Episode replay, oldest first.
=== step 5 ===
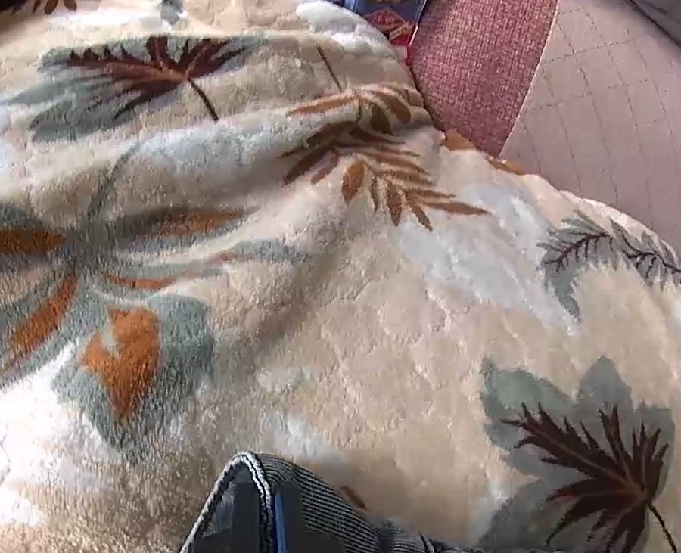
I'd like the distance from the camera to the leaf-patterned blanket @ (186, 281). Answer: Roughly 7 inches from the viewpoint.
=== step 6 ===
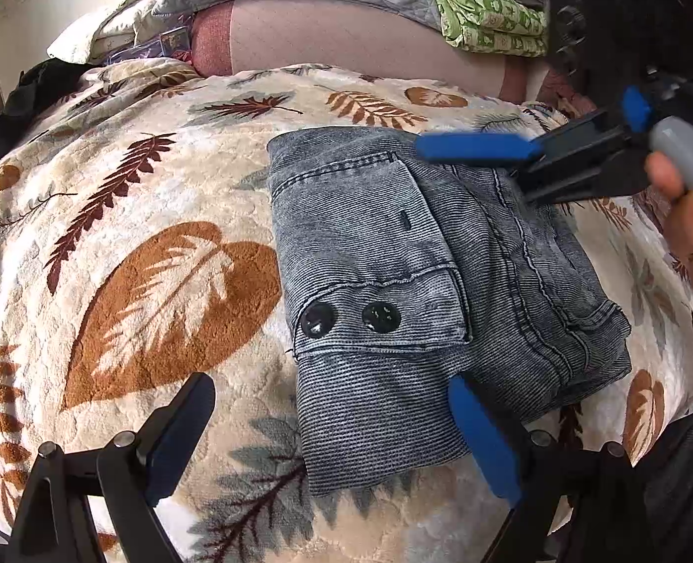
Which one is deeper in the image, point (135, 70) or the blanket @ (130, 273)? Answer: Point (135, 70) is deeper.
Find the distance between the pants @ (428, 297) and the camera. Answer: Approximately 5 inches.
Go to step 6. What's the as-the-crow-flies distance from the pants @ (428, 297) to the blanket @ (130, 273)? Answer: Around 7 inches, point to point.
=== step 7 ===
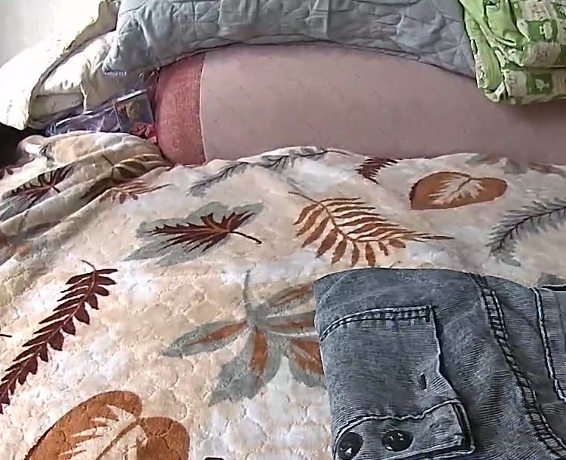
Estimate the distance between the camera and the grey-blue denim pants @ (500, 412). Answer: Roughly 8 inches.
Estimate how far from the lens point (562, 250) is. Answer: Close to 17 inches.
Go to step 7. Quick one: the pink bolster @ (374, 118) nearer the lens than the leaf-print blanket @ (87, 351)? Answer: no
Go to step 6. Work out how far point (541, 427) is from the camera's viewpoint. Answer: The camera is 5 inches from point (541, 427).
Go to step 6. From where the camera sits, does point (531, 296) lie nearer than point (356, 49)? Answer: yes
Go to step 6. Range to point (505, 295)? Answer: It's roughly 5 inches from the lens.
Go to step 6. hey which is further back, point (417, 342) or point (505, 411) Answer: The farther one is point (417, 342).
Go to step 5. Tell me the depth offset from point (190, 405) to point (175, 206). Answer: by 2 inches
